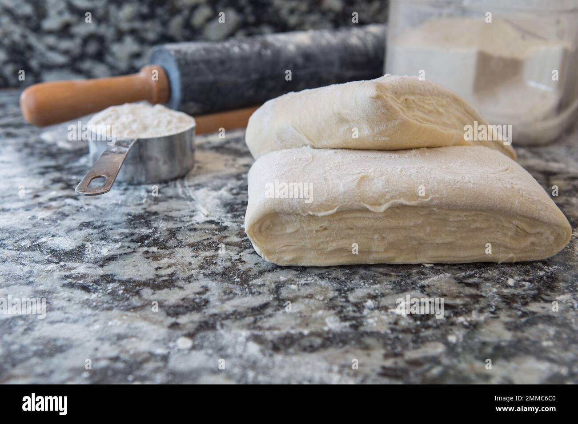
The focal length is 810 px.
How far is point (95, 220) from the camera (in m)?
0.529
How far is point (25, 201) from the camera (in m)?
0.551
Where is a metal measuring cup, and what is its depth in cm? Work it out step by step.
Location: (139, 161)
Endpoints: (74, 189), (194, 148)
Apparent size = √((194 - 74)² + (189 - 148)²) = 127 px
Physical size ≈ 8.9 cm
Depth = focal length × physical size / apparent size = 810 × 8.9 / 127 = 56.8 cm
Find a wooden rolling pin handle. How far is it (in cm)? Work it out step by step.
Location: (92, 94)
Endpoints: (20, 108), (168, 81)
Apparent size = √((168 - 20)² + (108 - 81)²) = 150 px
Physical size ≈ 11.6 cm
Depth = focal length × physical size / apparent size = 810 × 11.6 / 150 = 62.6 cm
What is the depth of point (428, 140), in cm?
51.2
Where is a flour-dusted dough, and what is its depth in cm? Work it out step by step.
Location: (398, 208)
Endpoints: (250, 204), (562, 213)
Apparent size = √((562 - 250)² + (213 - 204)²) = 312 px
Physical size ≈ 18.4 cm
Depth = focal length × physical size / apparent size = 810 × 18.4 / 312 = 47.8 cm
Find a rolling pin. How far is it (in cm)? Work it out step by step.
Location: (219, 76)
Endpoints: (23, 108), (384, 50)
Apparent size = √((384 - 23)² + (108 - 50)²) = 366 px
Physical size ≈ 31.7 cm
Depth = focal length × physical size / apparent size = 810 × 31.7 / 366 = 70.2 cm
